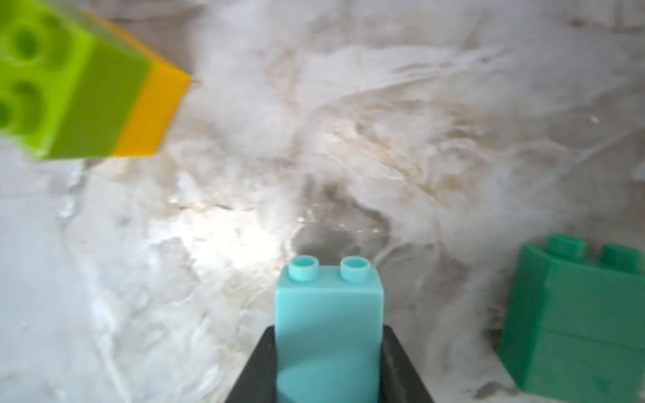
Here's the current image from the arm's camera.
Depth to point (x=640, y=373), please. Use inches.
Approximately 3.2 inches.

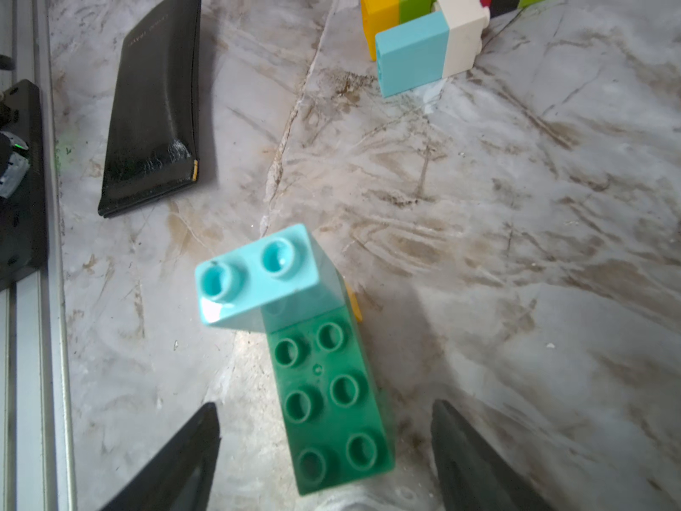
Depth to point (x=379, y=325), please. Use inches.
Approximately 6.0 inches.

